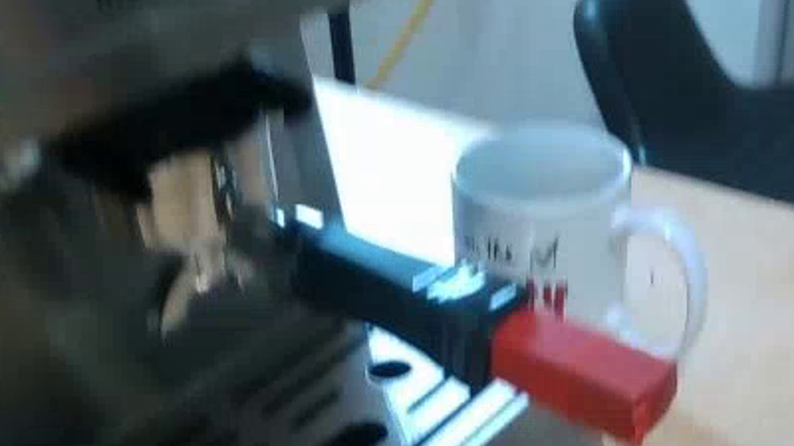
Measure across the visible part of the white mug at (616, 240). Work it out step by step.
True size ≈ 12.5 cm
Endpoints: (460, 162), (705, 285)
Size in pixels = sqrt((705 - 460)^2 + (285 - 162)^2) = 274 px
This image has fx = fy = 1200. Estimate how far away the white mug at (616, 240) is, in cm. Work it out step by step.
Distance = focal length * true size / size in pixels = 1200 * 12.5 / 274 = 54.7 cm
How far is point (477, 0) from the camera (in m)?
1.60
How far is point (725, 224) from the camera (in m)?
0.68
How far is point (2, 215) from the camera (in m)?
0.39
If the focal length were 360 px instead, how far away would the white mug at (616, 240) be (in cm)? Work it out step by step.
Distance = focal length * true size / size in pixels = 360 * 12.5 / 274 = 16.4 cm
